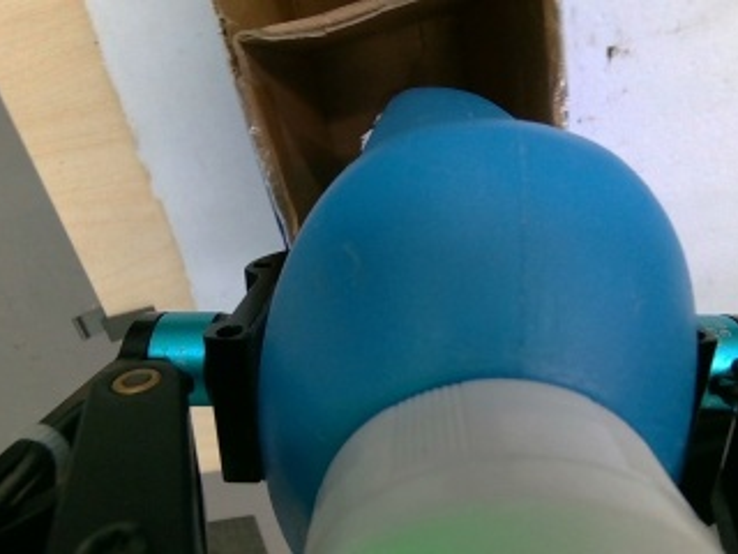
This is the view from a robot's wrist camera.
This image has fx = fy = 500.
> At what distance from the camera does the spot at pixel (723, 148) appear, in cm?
Close to 31.3cm.
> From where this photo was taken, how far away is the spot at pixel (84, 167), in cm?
Around 34.9cm.
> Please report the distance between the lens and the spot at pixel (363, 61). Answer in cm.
I'd estimate 30.5cm.
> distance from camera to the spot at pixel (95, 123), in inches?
The spot at pixel (95, 123) sits about 13.3in away.
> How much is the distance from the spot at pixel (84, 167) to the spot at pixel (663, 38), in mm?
Straight line: 383mm.
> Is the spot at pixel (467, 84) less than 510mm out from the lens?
Yes.
